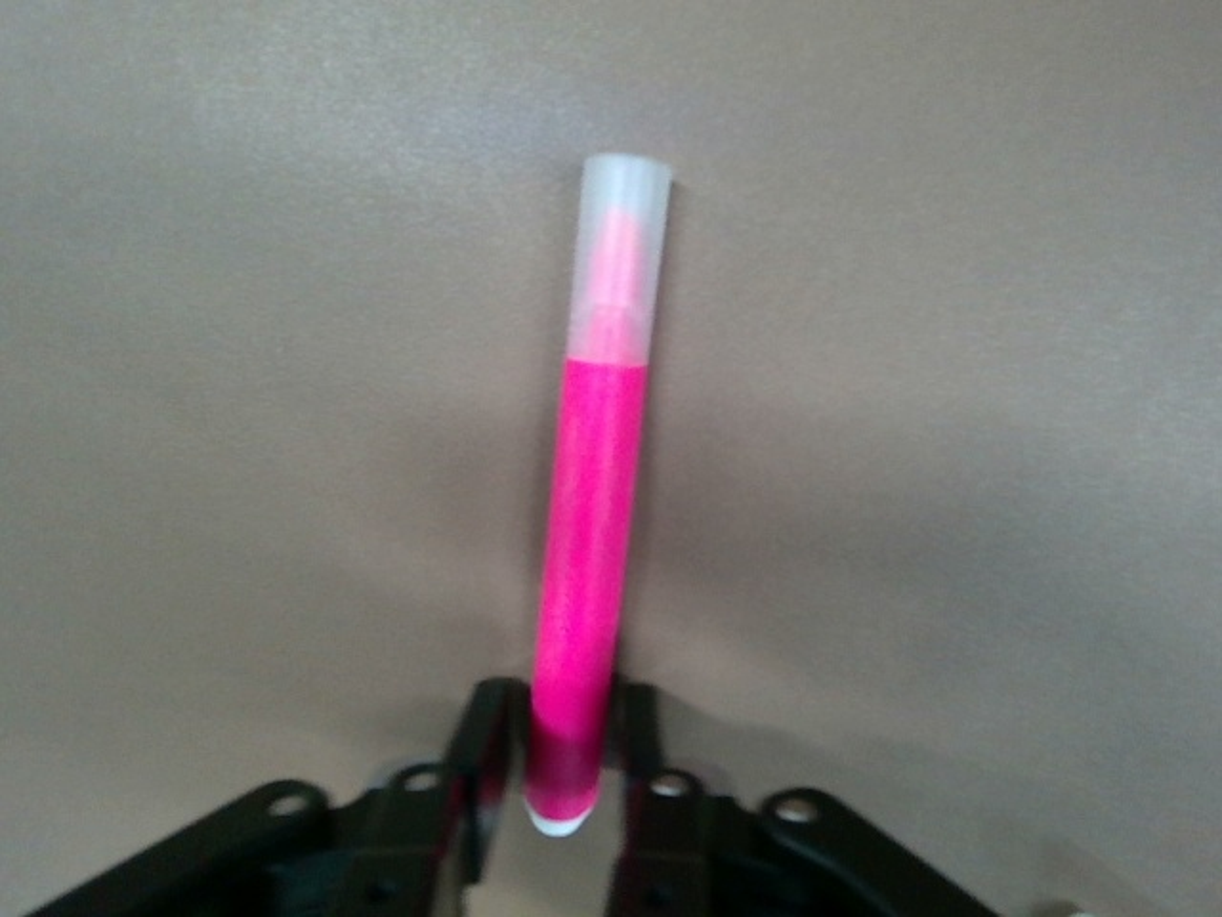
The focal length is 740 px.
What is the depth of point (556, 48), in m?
0.132
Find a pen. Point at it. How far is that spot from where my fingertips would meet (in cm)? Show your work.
Where the fingertips would meet: pixel (567, 730), depth ≈ 16.4 cm
Pen: pixel (594, 516), depth ≈ 13.5 cm
Ahead = object depth − fingertip depth = 13.5 − 16.4 = -2.9 cm
Right of the fingertips ≈ 0.7 cm
Down from the fingertips ≈ -5.0 cm
Straight-line distance = √(ahead² + right² + down²) = √((-2.9)² + 0.7² + (-5.0)²) = 5.8 cm
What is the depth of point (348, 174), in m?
0.139
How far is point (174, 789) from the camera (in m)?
0.168
